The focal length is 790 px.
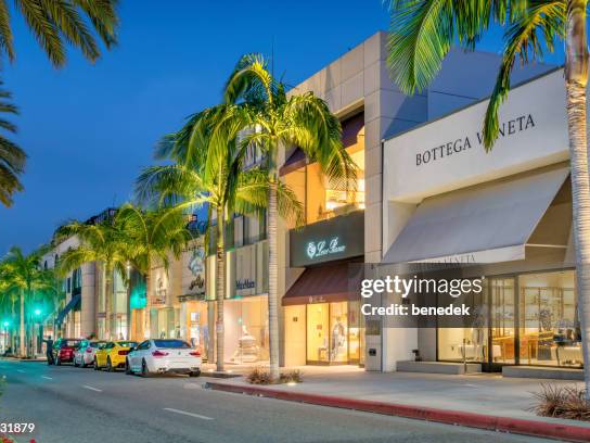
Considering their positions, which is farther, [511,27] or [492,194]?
[492,194]

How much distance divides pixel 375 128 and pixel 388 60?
1256 centimetres

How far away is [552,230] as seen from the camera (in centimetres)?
2005

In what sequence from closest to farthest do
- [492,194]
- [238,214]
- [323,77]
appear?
[492,194], [323,77], [238,214]

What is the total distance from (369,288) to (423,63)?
1378 cm

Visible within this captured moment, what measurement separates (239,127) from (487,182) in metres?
7.27

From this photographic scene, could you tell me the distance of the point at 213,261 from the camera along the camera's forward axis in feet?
132

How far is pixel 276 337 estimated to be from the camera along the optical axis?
22.6 metres

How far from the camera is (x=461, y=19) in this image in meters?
13.6

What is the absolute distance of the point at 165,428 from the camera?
12.8 metres

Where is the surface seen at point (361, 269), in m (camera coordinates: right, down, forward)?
(2.34, 1.69, 27.74)

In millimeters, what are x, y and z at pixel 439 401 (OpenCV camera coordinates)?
(2863, 3549, 15665)

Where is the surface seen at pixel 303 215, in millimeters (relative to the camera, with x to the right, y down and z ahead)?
(325, -239, 31660)

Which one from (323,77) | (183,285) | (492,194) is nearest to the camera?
(492,194)

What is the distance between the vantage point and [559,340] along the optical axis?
20.7 metres

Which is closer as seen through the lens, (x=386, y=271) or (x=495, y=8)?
(x=495, y=8)

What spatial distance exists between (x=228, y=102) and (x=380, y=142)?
20.3ft

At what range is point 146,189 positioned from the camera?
95.2 ft

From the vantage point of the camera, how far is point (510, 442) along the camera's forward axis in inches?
441

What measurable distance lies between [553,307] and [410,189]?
6108mm

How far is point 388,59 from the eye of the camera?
47.1 ft

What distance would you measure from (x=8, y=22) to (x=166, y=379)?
16.5 meters
